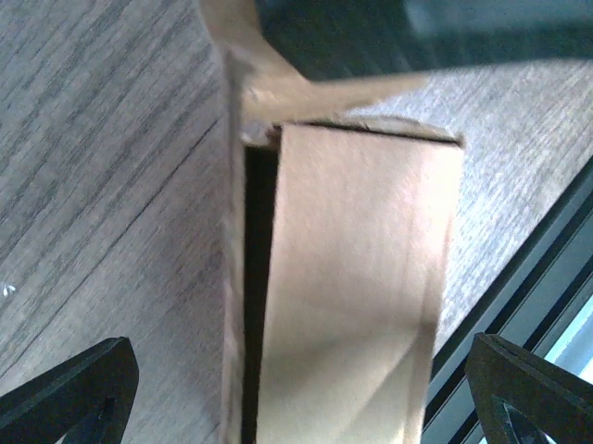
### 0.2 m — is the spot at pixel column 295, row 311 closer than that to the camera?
yep

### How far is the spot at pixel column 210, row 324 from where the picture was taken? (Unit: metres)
0.181 m

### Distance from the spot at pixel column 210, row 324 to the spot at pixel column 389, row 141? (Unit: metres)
0.136 m

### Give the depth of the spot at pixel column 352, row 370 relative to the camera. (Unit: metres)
0.093 m

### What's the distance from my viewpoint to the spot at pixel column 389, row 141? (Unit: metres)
0.084 m

